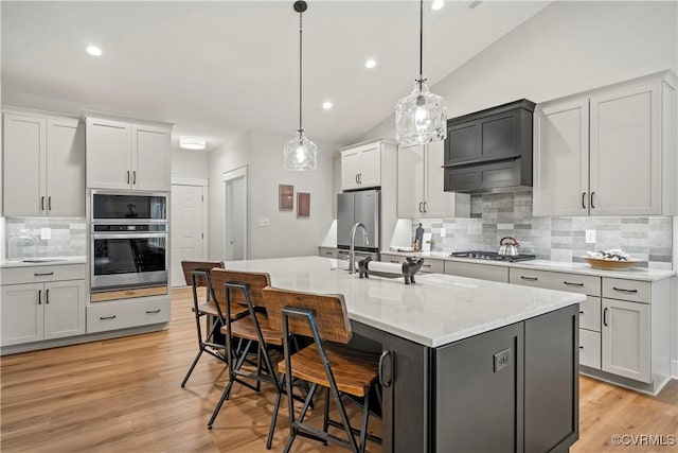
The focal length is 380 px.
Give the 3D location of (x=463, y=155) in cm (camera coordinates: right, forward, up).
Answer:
(136, 409, 77)

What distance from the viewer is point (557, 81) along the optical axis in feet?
12.4

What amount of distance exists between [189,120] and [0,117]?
1.97 meters

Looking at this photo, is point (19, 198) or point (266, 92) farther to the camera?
point (266, 92)

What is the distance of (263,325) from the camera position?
238cm

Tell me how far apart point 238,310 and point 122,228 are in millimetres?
2138

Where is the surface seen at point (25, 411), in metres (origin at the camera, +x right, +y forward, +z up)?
(-2.07, 2.48, -1.22)

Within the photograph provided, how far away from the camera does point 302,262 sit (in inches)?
136

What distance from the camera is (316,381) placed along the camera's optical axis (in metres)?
1.70

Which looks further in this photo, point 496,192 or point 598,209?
point 496,192

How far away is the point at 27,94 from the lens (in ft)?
13.3

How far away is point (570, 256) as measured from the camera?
367 centimetres

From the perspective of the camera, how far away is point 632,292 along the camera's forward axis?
9.05 ft

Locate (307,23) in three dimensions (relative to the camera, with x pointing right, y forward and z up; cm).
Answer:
(-30, 362, 195)

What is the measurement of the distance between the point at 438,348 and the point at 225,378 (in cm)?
222

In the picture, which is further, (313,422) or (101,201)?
(101,201)

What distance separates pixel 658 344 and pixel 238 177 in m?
5.28

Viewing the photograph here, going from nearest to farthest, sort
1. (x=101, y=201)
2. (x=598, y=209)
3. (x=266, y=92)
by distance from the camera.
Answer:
(x=598, y=209), (x=101, y=201), (x=266, y=92)

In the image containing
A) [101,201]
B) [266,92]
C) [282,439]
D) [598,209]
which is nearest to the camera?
[282,439]

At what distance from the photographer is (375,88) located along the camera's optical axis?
487 cm

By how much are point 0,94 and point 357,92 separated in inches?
148

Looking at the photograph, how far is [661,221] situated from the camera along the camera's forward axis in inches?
121

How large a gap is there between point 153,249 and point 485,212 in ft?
12.6
